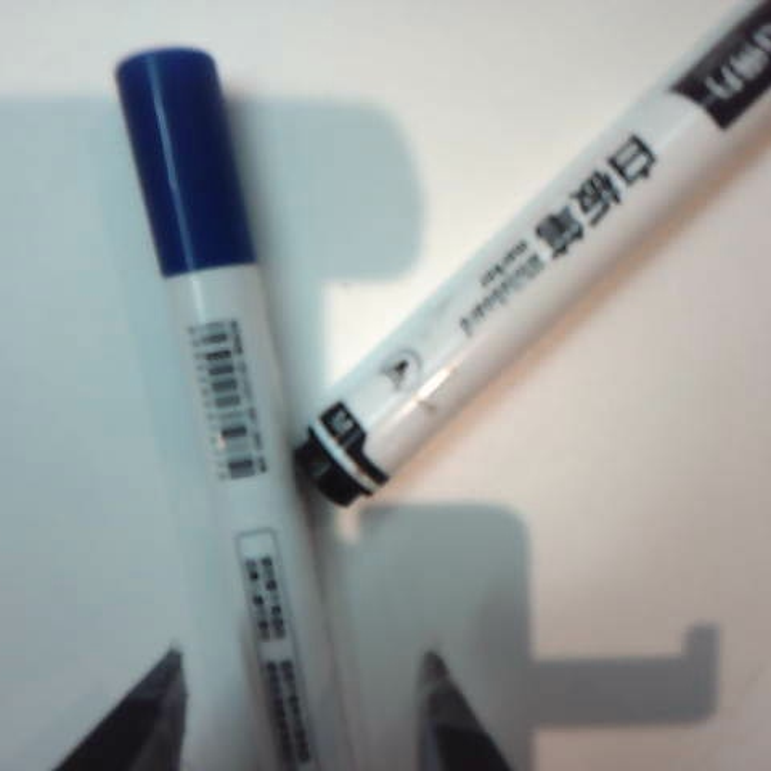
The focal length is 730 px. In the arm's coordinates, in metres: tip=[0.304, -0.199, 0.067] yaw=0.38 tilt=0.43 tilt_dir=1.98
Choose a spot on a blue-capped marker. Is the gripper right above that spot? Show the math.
Blue-capped marker: at (169, 87)
Going straight down, the gripper lands at: (318, 611)
Error right in the picture ≈ -0.022 m
Error up in the picture ≈ 0.079 m
Picture right, in the arm's axes = (cos(yaw), sin(yaw)) = (cos(0.38), sin(0.38)) = (0.929, 0.371)
Picture up, in the arm's axes = (-sin(yaw), cos(yaw)) = (-0.371, 0.929)
Move = error right × picture right + error up × picture up = -0.022 × (0.929, 0.371) + 0.079 × (-0.371, 0.929) = (-0.050, 0.065) m
Target = tip + move = (0.304, -0.199) + (-0.050, 0.065) = (0.254, -0.134) m
Length of the move = √((-0.050)² + 0.065²) = 0.082 m
Lined up (within 0.02 m)? 0.082 ≥ 0.02, so no
